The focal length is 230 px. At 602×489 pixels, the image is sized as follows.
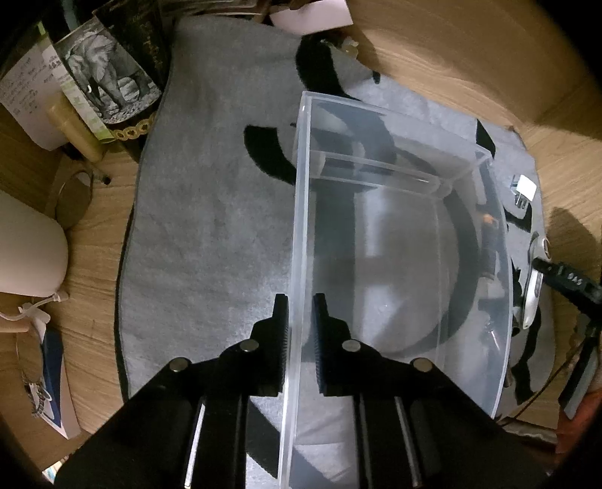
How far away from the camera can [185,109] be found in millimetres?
140

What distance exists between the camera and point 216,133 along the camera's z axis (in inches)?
6.85

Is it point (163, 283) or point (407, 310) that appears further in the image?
point (407, 310)

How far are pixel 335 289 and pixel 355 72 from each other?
210 millimetres

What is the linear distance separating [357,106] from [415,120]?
4.2 centimetres

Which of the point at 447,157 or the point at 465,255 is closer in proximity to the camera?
the point at 447,157

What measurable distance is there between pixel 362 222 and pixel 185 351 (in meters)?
0.174

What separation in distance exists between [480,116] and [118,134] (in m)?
0.512

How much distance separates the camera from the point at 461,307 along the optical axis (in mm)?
181

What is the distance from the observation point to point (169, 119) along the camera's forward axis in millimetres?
133

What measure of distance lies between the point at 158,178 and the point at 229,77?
0.338 ft

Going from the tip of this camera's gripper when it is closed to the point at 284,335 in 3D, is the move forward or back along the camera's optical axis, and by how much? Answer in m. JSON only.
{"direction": "back", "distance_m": 0.041}

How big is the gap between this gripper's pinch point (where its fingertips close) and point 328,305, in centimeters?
4.3

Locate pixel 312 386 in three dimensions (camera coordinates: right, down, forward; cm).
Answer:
(0.9, 10.9, 15.0)

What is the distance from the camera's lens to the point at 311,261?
17.3cm

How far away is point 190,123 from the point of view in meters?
0.153

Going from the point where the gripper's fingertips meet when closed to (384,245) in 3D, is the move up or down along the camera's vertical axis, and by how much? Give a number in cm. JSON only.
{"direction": "up", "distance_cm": 3.3}

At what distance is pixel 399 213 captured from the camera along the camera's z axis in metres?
0.192

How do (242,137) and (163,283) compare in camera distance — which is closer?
(163,283)

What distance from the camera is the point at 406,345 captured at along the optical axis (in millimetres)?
167

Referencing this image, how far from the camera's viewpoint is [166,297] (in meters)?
0.150

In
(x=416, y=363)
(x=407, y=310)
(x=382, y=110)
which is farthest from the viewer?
(x=407, y=310)

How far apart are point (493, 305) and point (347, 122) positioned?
0.813ft

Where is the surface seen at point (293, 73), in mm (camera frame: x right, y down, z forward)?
(-7, -148, 162)

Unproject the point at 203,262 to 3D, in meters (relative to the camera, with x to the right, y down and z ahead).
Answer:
(-0.073, 0.014, 0.160)

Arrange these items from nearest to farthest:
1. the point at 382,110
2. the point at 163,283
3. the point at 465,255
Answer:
the point at 382,110, the point at 163,283, the point at 465,255

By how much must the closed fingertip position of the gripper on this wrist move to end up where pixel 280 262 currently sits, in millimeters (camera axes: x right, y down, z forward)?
(-15, -20, 37)
